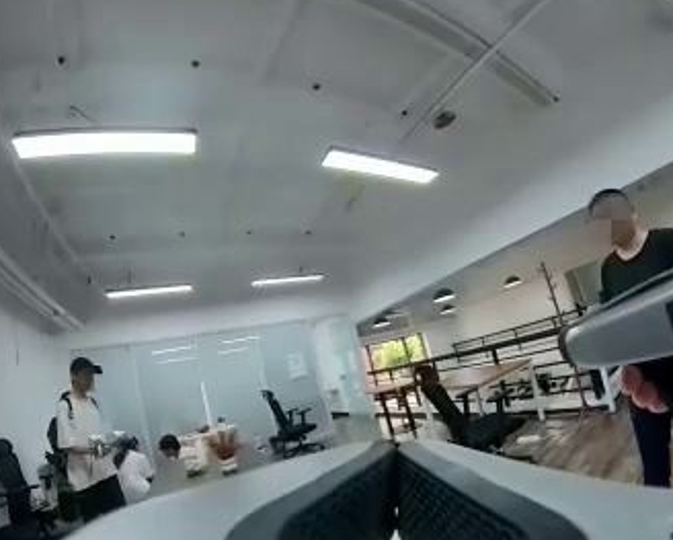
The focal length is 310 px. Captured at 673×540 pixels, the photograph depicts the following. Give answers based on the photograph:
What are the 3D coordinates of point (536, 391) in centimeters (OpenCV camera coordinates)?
(212.5, 130.7, 273.5)

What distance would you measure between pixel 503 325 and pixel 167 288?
5.444m

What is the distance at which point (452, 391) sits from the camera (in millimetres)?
2668

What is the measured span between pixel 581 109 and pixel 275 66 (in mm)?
3005

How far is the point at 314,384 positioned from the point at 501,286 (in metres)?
3.931

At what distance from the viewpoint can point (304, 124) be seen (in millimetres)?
3034

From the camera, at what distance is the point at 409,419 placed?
4.067 m

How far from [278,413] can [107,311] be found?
3239mm

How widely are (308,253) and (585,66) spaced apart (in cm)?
515.2

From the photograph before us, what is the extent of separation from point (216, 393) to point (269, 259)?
2571 mm

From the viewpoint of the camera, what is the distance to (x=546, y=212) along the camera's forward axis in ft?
9.711

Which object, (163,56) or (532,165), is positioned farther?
(532,165)

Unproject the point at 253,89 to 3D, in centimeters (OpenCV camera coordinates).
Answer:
(-74.7, -154.1, 251.3)

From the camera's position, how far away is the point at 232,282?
5.664m

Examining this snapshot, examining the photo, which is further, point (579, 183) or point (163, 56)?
point (579, 183)

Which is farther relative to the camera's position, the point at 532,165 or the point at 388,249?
the point at 388,249

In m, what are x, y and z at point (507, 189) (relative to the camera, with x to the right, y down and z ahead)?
(2.044, -1.019, 3.360)

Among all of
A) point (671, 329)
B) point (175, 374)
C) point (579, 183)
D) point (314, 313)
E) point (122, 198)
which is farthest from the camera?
point (314, 313)

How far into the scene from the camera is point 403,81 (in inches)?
103.09

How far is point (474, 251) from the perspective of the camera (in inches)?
152.18

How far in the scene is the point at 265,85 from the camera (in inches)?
98.21

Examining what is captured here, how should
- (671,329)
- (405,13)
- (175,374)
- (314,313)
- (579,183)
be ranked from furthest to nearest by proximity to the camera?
1. (314,313)
2. (175,374)
3. (579,183)
4. (405,13)
5. (671,329)

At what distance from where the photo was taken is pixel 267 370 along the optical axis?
5.331 m
